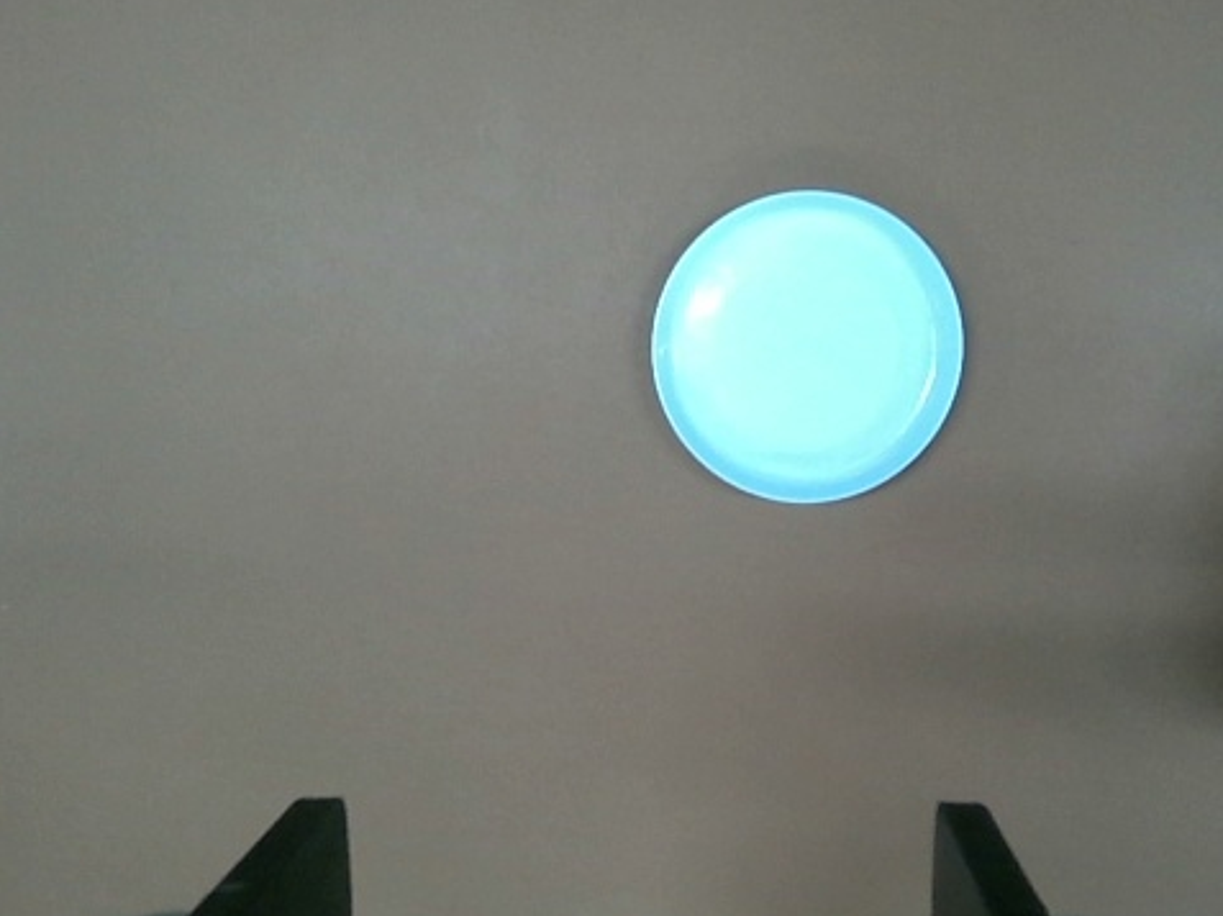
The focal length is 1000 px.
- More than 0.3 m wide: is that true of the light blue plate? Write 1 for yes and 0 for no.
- 0
